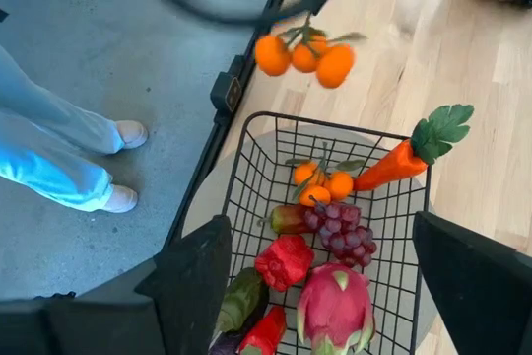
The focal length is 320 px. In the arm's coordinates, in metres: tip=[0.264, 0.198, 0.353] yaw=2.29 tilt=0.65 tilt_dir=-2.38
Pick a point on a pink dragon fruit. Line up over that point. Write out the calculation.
Pink dragon fruit: at (335, 306)
Where the gripper would land: (302, 262)
Gap right in the picture ~ 0.035 m
Gap up in the picture ~ -0.048 m
Picture right, in the arm's axes = (cos(yaw), sin(yaw)) = (cos(2.29), sin(2.29)) = (-0.659, 0.752)
Picture up, in the arm's axes = (-sin(yaw), cos(yaw)) = (-0.752, -0.659)
Move = gap right * picture right + gap up * picture up = 0.035 * (-0.659, 0.752) + (-0.048) * (-0.752, -0.659) = (0.013, 0.058) m
Goal = tip + move = (0.264, 0.198) + (0.013, 0.058) = (0.277, 0.256) m
Distance to move = sqrt(0.013**2 + 0.058**2) = 0.059 m
Lined up already (within 0.02 m)? 0.059 >= 0.02, so no
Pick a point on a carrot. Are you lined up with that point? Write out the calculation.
Carrot: at (404, 157)
Where the gripper would land: (302, 262)
Gap right in the picture ~ 0.113 m
Gap up in the picture ~ 0.109 m
Picture right, in the arm's axes = (cos(yaw), sin(yaw)) = (cos(2.29), sin(2.29)) = (-0.659, 0.752)
Picture up, in the arm's axes = (-sin(yaw), cos(yaw)) = (-0.752, -0.659)
Move = gap right * picture right + gap up * picture up = 0.113 * (-0.659, 0.752) + 0.109 * (-0.752, -0.659) = (-0.156, 0.013) m
Goal = tip + move = (0.264, 0.198) + (-0.156, 0.013) = (0.108, 0.211) m
Distance to move = sqrt((-0.156)**2 + 0.013**2) = 0.157 m
Lined up (within 0.02 m)? 0.157 >= 0.02, so no
